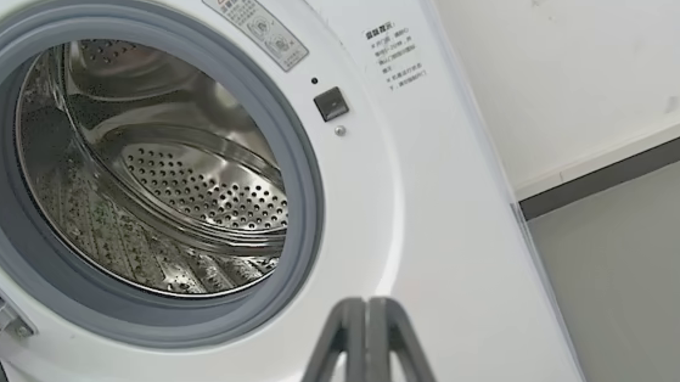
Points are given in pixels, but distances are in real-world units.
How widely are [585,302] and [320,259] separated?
1.673ft

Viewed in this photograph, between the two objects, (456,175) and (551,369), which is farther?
(551,369)

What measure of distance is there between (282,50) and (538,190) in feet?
2.504

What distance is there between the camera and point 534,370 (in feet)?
1.849

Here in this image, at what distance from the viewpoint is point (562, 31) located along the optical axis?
40.10 inches

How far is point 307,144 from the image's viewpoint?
512 mm

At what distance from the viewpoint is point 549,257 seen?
1.020 metres

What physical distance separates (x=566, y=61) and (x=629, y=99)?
131 mm

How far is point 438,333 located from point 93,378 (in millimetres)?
384

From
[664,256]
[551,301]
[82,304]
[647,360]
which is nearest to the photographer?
[551,301]

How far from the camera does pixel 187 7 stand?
18.76 inches

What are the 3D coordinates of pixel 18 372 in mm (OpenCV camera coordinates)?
(-350, 197, 636)

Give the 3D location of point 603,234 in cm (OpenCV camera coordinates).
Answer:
(44.3, 7.2, 99.8)

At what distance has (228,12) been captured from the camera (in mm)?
475

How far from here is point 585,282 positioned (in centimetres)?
91.3

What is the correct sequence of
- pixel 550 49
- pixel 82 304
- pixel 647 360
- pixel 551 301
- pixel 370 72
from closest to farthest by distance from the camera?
pixel 370 72, pixel 551 301, pixel 82 304, pixel 647 360, pixel 550 49

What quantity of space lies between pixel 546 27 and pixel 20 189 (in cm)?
81.7

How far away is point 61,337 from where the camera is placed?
2.062ft

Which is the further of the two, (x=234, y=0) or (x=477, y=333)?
(x=477, y=333)

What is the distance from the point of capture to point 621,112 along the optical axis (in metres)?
1.055

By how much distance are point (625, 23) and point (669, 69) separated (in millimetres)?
112

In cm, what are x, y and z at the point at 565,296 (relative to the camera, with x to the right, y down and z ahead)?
(34.8, 16.2, 90.9)

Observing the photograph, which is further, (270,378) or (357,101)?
(270,378)
